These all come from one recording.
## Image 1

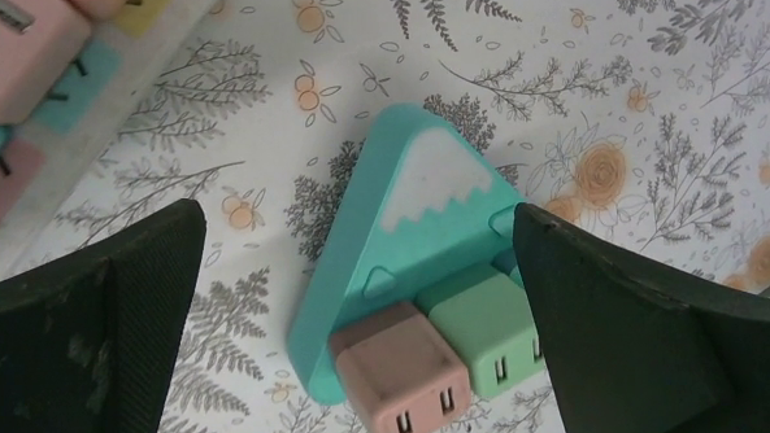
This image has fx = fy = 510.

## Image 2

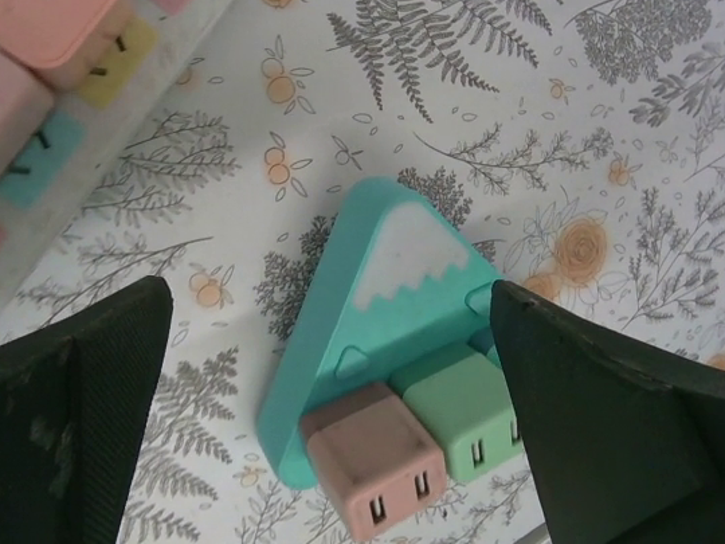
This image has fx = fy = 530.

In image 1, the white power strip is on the left.
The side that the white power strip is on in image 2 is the left.
